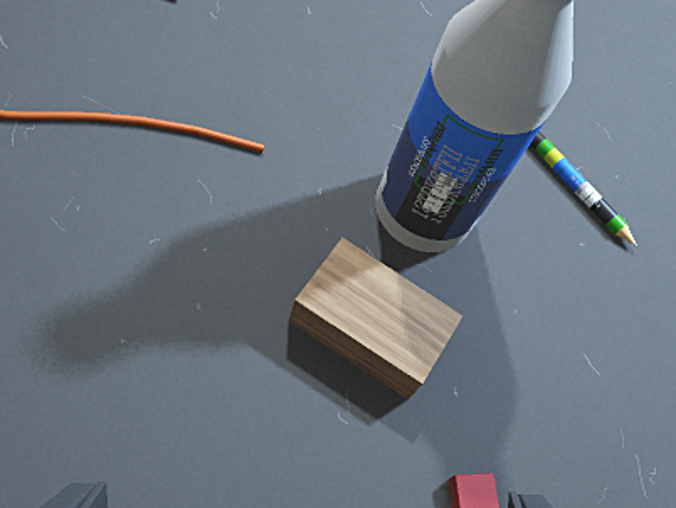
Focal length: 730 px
Of the two, the pen at x=582, y=187 and the bottle at x=486, y=93, which is closest to the camera? -> the bottle
What's the as-the-crow-flies distance from the block at x=374, y=318 to the pen at x=582, y=187? -> ~18.9 centimeters
Looking at this photo, what's the depth of the block at x=374, y=318? -> ~38.5 centimeters
camera to point x=493, y=355 distance pls -> ~41.8 centimeters
Can you tell how far point x=424, y=301 is from the camera? -> ~39.5 centimeters
Say the depth of point x=214, y=153. -> ~44.9 centimeters
